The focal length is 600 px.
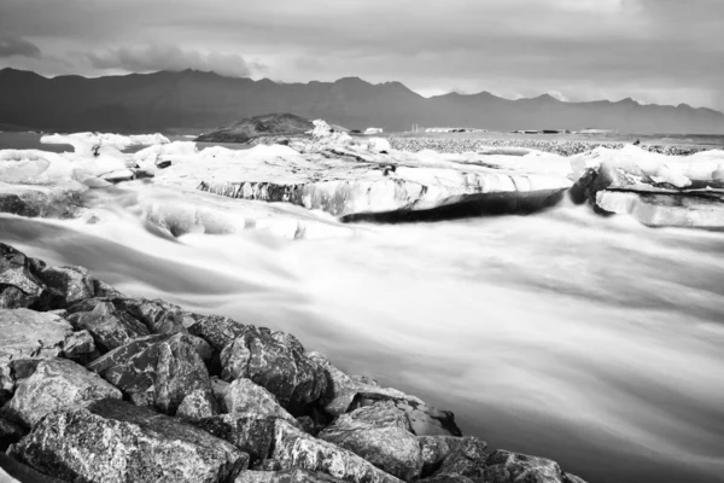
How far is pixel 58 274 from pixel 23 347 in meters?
2.09

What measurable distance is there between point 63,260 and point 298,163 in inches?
234

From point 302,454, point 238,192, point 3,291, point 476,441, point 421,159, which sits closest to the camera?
point 302,454

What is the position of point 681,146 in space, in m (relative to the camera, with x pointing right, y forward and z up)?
(14.84, 27.88, 4.40)

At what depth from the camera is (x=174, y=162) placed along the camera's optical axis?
15.7 meters

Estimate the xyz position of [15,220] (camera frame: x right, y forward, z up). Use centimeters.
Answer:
(-573, 990, 35)

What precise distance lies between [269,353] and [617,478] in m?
3.35

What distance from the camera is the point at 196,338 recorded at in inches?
206

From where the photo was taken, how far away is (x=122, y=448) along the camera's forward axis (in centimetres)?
332

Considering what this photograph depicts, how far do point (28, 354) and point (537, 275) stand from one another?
27.1 ft

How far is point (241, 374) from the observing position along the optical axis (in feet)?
16.4

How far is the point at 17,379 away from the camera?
4.30 metres

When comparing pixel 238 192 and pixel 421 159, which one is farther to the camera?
pixel 421 159

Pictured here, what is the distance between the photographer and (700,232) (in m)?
12.5

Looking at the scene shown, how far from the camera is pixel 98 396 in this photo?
13.3 feet

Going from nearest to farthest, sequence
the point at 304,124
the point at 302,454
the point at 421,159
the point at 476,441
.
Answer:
the point at 302,454, the point at 476,441, the point at 421,159, the point at 304,124

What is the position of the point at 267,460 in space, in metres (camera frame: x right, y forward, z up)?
(-0.59, 3.70, -1.35)

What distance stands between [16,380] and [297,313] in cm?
478

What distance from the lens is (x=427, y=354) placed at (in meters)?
7.73

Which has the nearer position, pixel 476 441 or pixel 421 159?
pixel 476 441

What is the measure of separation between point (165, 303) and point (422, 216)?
6.65 meters

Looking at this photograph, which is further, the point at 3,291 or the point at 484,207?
the point at 484,207

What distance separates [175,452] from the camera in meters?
3.32
